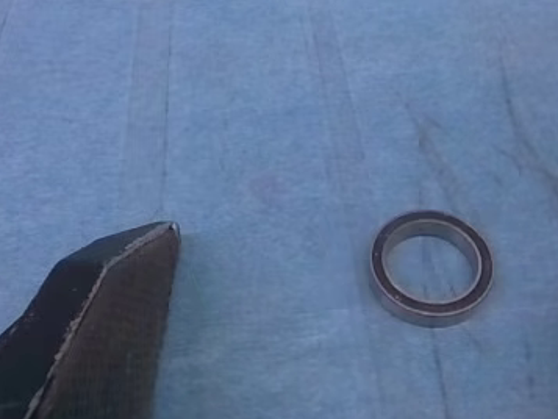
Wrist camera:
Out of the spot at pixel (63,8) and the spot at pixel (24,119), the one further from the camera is the spot at pixel (63,8).
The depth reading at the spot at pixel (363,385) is 0.096 metres.
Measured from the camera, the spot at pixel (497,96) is 0.132 metres away.
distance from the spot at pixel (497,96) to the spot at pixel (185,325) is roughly 0.082 metres
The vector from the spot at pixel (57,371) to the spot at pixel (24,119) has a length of 0.087 metres.
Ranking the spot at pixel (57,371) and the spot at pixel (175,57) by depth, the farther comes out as the spot at pixel (175,57).
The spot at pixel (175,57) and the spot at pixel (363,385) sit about 0.089 metres from each other.
